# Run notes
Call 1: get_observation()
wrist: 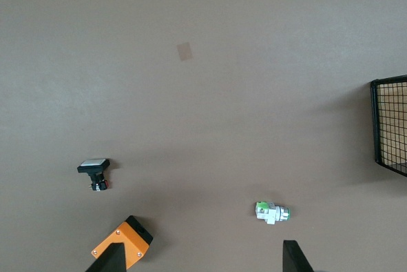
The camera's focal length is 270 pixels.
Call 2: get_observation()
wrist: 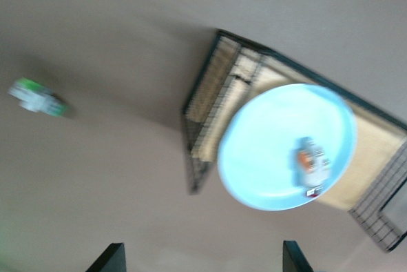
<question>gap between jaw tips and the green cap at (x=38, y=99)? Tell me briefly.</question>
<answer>Estimated at 38.4 cm.</answer>
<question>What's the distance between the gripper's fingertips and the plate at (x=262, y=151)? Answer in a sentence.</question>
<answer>That's about 20.8 cm.</answer>
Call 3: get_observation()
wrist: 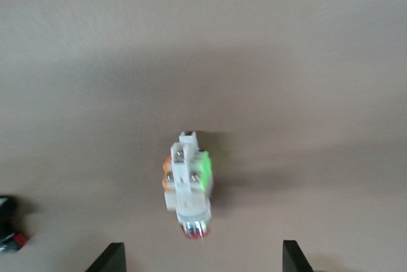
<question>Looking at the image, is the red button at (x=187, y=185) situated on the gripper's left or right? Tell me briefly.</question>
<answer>Left, judging by the image.</answer>
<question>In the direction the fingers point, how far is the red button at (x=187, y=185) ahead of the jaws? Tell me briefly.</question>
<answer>About 2.6 cm, forward only.</answer>
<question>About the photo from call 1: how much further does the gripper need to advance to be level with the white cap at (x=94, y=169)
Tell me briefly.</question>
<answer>About 34.2 cm, forward only.</answer>
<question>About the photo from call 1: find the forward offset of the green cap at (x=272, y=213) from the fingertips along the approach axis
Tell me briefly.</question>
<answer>Close to 33.1 cm.</answer>
